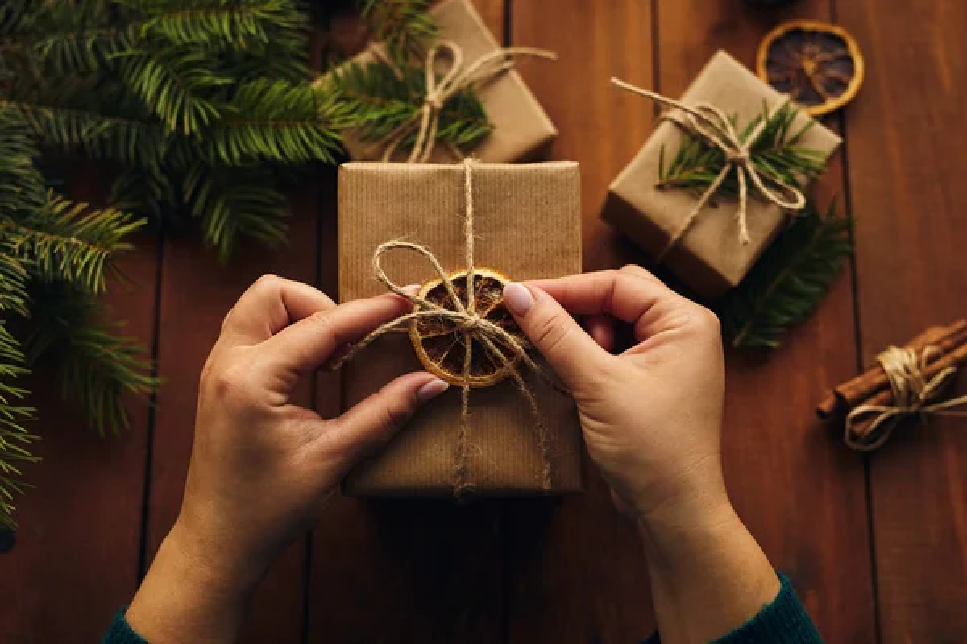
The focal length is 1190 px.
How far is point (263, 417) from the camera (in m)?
0.533
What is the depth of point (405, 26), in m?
0.659
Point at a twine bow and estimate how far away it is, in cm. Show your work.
Position in the image: (469, 334)
Endpoints: (424, 247), (543, 488)
Apparent size = √((543 − 424)² + (488 − 247)²) = 269 px
True size ≈ 12.2 cm
Distance from the camera = focal length × true size / apparent size = 1190 × 12.2 / 269 = 54.0 cm
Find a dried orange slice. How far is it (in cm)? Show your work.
Position in the image: (453, 338)
Endpoints: (458, 385), (474, 269)
Apparent size = √((474 − 458)² + (385 − 269)²) = 117 px
True size ≈ 5.4 cm
Distance from the camera = focal length × true size / apparent size = 1190 × 5.4 / 117 = 54.9 cm
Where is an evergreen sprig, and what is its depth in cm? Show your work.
Position in the image: (763, 155)
Endpoints: (658, 173), (821, 152)
Apparent size = √((821 − 658)² + (173 − 152)²) = 164 px
True size ≈ 8.9 cm
Distance from the camera = focal length × true size / apparent size = 1190 × 8.9 / 164 = 64.6 cm
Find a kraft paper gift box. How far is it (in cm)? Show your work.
Position in the image: (503, 247)
Endpoints: (448, 166), (477, 495)
Apparent size = √((477 − 448)² + (495 − 166)²) = 330 px
True size ≈ 15.4 cm
Distance from the camera = focal length × true size / apparent size = 1190 × 15.4 / 330 = 55.5 cm
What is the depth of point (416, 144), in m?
0.642
